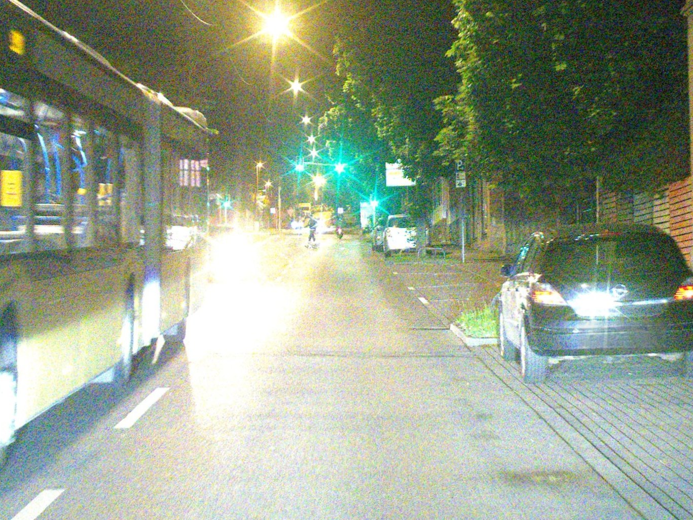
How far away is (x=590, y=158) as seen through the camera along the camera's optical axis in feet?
74.5

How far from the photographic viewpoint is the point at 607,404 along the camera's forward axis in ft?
47.9

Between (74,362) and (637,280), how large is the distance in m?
5.93

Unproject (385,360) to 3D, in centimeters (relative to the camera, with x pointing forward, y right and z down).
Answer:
(1940, 44, 112)

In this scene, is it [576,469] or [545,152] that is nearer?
[576,469]

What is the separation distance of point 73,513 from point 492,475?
9.09 ft

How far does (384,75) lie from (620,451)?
4534cm

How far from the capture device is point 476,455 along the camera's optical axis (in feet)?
37.8

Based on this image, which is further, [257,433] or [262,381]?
[262,381]

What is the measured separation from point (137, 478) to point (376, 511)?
1820mm

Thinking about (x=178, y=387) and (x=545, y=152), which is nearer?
(x=178, y=387)

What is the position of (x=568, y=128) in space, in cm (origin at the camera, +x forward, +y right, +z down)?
(2152, 277, -162)

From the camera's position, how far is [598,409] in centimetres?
1420

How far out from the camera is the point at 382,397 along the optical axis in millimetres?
15377

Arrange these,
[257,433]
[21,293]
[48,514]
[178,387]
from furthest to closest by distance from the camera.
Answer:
[178,387]
[257,433]
[21,293]
[48,514]

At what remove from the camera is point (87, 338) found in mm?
12227

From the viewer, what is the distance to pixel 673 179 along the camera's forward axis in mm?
30374

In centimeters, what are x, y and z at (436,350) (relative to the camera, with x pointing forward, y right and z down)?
(2087, 108, 108)

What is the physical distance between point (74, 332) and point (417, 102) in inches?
1659

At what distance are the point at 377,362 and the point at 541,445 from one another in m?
7.05

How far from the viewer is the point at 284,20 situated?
59324mm

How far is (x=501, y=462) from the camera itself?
11.1m

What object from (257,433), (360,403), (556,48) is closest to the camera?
(257,433)
